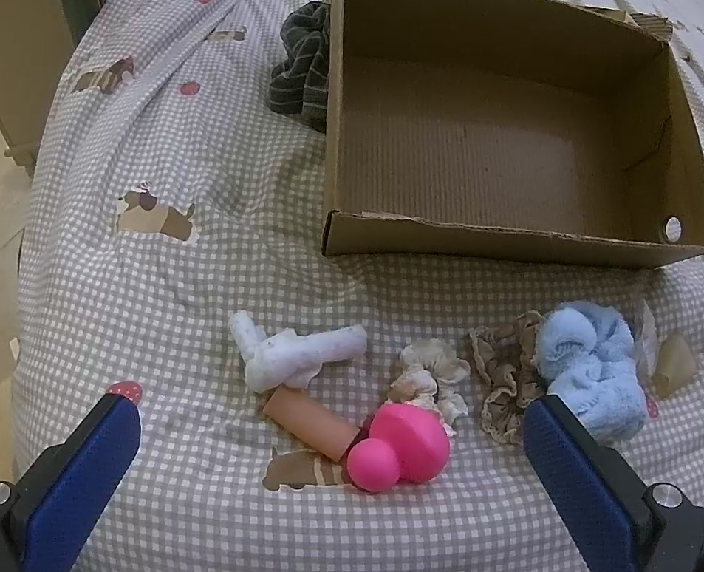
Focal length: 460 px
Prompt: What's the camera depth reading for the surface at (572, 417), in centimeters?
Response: Estimated at 9.6 centimetres.

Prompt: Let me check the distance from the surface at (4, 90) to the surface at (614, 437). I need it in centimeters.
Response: That's roughly 108.4 centimetres.

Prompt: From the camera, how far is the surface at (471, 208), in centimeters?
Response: Around 33.4 centimetres.

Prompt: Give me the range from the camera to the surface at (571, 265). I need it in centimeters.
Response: 30.4 centimetres or so.

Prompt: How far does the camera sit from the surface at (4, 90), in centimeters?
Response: Depth: 66.6 centimetres.

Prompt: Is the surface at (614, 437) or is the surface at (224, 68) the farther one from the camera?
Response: It would be the surface at (224, 68).

